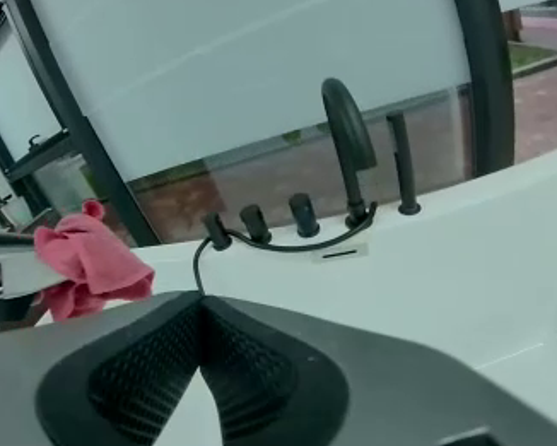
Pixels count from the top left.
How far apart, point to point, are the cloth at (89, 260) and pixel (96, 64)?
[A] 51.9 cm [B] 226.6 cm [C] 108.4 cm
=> [C]
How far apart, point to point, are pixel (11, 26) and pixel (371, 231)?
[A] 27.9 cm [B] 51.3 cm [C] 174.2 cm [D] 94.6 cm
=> [C]
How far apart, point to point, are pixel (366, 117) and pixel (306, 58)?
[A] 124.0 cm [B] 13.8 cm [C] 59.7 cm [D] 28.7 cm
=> [D]
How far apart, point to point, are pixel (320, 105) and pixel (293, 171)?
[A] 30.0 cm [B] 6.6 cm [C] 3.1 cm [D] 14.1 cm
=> [A]
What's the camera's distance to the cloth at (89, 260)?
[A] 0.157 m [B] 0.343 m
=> [A]
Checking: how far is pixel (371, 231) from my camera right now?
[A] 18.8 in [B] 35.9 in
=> [A]
